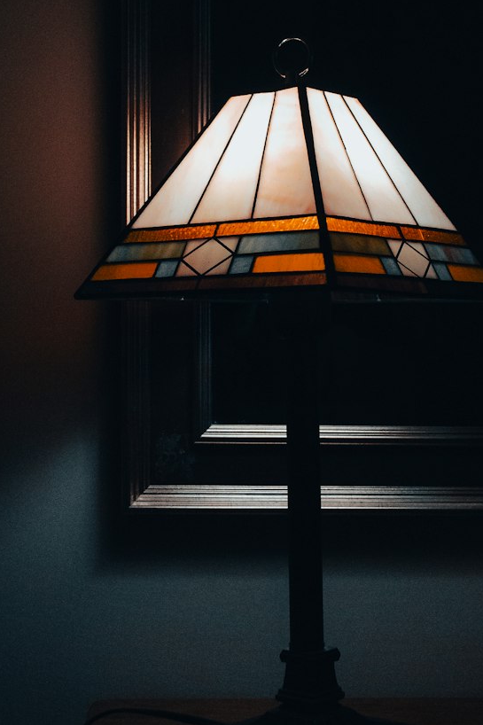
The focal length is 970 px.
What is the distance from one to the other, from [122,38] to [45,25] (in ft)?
0.30

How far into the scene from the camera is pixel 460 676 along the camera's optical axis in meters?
1.09

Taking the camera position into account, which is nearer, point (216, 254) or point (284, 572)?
point (216, 254)

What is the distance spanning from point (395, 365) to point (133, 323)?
298 mm

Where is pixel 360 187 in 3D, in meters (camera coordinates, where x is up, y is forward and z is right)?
(0.14, 0.75, 0.09)

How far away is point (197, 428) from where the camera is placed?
3.60ft

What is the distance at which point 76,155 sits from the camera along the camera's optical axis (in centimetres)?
110

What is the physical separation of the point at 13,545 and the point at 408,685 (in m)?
0.46

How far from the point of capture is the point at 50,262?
1.10m

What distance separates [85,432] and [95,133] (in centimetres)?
34

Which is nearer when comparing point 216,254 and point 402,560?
point 216,254

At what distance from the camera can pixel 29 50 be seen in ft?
3.58

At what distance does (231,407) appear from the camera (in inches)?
43.6

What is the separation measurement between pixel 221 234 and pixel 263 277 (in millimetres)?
63

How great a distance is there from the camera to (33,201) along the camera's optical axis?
1093 millimetres

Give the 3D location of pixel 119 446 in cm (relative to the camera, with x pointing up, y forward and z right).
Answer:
(-9, 112, -14)

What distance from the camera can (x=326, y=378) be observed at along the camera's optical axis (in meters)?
1.09

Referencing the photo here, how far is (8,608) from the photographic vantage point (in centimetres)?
110

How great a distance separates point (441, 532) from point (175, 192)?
1.69ft

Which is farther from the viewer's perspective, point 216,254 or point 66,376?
point 66,376

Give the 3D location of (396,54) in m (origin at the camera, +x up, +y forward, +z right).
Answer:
(0.35, 1.08, 0.18)
